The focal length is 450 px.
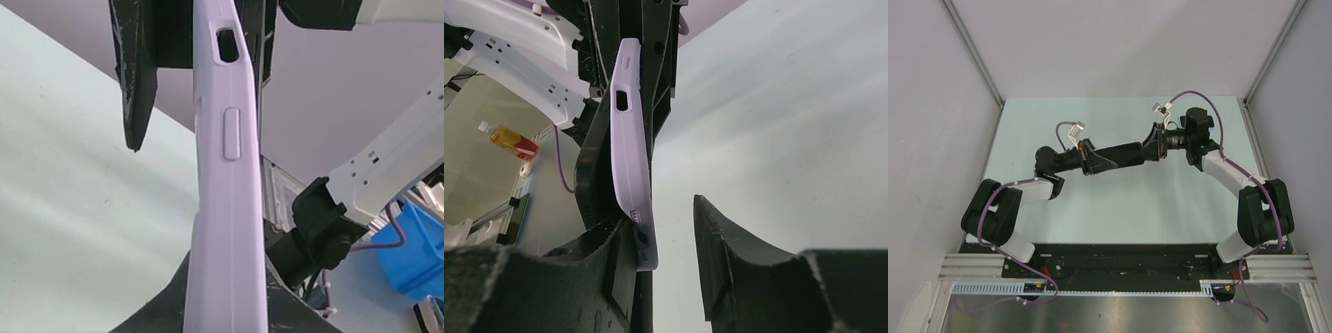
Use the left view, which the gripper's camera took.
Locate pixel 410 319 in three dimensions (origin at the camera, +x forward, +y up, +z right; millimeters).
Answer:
(790, -282, 347)

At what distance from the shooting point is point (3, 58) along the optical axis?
0.562 m

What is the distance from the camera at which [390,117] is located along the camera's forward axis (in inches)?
32.27

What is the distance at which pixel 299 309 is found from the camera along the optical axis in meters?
0.091

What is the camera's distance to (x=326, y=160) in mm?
870

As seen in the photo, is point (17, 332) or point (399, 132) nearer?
point (17, 332)

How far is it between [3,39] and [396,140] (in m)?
0.503

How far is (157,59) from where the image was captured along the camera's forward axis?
0.723 feet

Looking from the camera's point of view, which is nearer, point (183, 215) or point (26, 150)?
point (26, 150)

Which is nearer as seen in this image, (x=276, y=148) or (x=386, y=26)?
(x=386, y=26)

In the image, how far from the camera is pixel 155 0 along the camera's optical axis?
0.691ft

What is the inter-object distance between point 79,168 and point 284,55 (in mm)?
414

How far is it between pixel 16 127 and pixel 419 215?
0.762 metres

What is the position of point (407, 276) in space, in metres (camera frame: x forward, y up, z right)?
(0.821, -0.209, 0.353)

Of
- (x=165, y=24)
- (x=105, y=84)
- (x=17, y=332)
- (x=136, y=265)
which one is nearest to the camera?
(x=165, y=24)

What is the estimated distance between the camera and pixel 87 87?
0.642m

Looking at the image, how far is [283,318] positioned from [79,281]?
1.145 feet

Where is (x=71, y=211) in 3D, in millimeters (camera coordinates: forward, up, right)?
(453, -46, -153)

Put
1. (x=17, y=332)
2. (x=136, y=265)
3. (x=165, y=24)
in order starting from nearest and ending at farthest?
(x=165, y=24) < (x=17, y=332) < (x=136, y=265)

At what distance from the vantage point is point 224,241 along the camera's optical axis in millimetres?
79

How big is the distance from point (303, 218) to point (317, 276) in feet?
0.330

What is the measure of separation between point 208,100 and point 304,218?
461mm

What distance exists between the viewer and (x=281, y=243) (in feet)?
1.893
